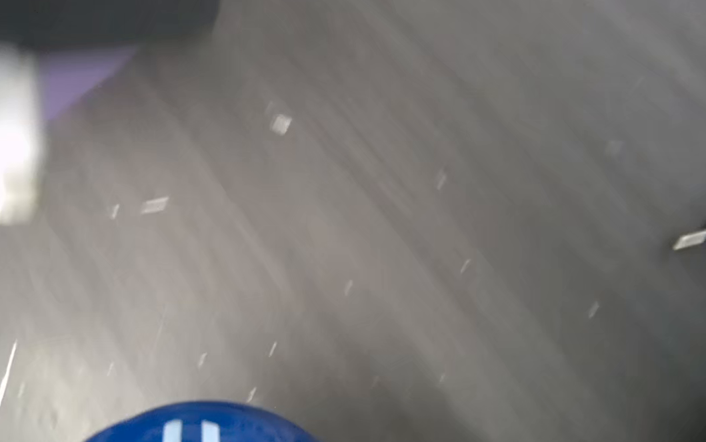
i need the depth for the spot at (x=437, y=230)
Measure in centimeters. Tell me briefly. That's 17.4 centimetres.
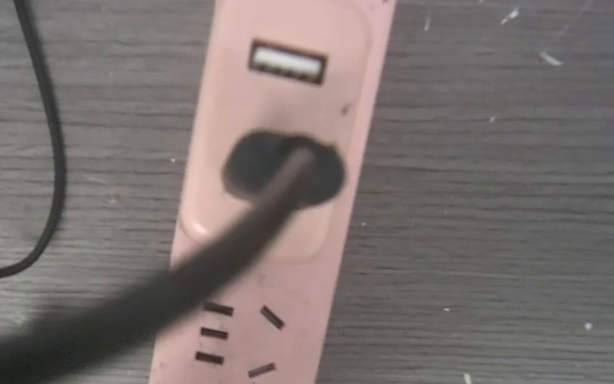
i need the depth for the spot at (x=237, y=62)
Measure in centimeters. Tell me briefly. That's 12.1 centimetres.
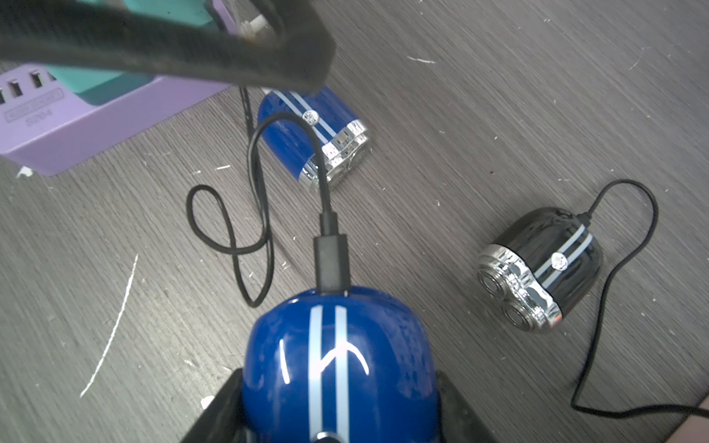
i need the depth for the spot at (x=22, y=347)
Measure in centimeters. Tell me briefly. That's 16.6 centimetres.
